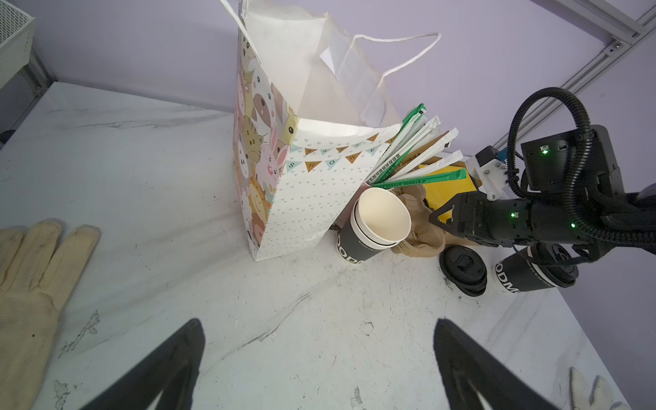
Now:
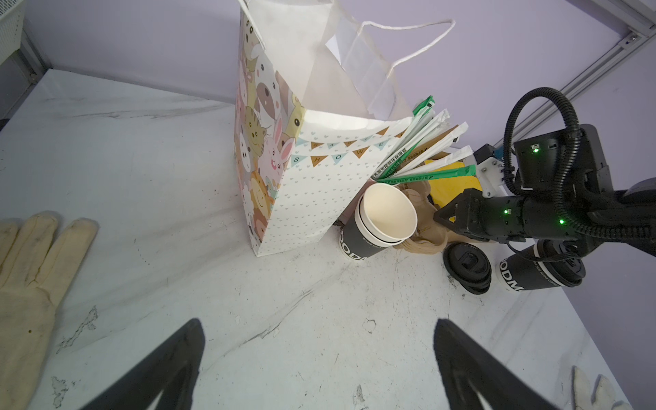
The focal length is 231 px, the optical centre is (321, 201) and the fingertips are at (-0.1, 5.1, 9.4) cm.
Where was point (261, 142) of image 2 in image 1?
[258, 149]
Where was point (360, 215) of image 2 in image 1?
[355, 219]
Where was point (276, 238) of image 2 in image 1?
[274, 242]
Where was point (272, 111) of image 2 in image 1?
[268, 120]
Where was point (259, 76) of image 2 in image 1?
[255, 87]
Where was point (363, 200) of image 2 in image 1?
[358, 204]
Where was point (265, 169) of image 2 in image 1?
[262, 175]
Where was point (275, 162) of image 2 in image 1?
[271, 168]
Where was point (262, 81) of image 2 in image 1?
[258, 92]
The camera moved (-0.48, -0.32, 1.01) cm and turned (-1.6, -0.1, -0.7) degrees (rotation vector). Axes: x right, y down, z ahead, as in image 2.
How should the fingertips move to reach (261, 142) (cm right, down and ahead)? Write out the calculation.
Same point in image 1: (258, 149)
Lens distortion: small
Corrected for the turn = (258, 149) rotated by (1.6, 0.1, 0.7) degrees = (259, 141)
Shift in x = 259 − 261 = -2 px, too small to triangulate
Depth by eye ≈ 22.9 cm
Right of the camera ≈ -6.0 cm
Down from the camera ≈ -5.5 cm
Offset = (right, down, depth) − fingertips = (-6.0, -5.5, 22.9) − (-0.1, 5.1, 9.4) = (-5.9, -10.6, 13.5) cm
Would closing now pinch that exact spot? no
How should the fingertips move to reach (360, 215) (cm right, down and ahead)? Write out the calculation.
Same point in image 1: (355, 219)
Lens distortion: small
Corrected for the turn = (355, 219) rotated by (1.6, 0.1, 0.7) degrees = (355, 213)
Shift in x = 355 − 360 = -5 px, too small to triangulate
Depth by eye ≈ 33.4 cm
Right of the camera ≈ 5.5 cm
Down from the camera ≈ 1.9 cm
Offset = (right, down, depth) − fingertips = (5.5, 1.9, 33.4) − (-0.1, 5.1, 9.4) = (5.6, -3.2, 24.0) cm
Would closing now pinch that exact spot? no
